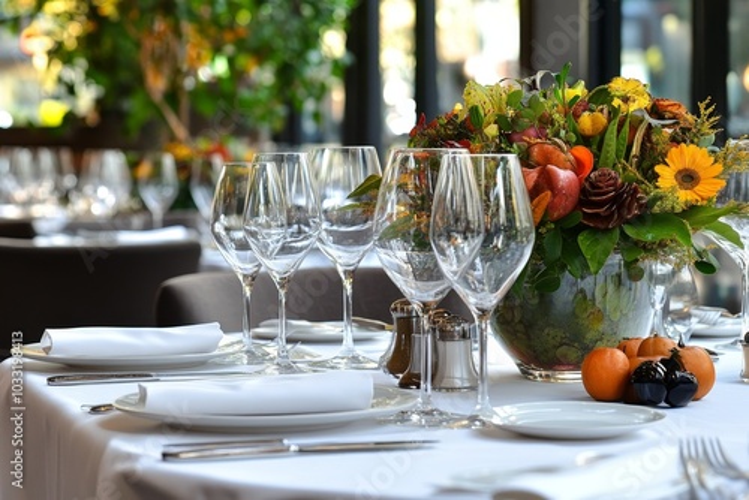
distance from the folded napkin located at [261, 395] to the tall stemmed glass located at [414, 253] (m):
0.19
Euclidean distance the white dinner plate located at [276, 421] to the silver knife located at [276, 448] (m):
0.06
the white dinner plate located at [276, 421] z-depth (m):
1.78
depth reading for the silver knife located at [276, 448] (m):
1.72
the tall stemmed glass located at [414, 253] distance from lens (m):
1.87
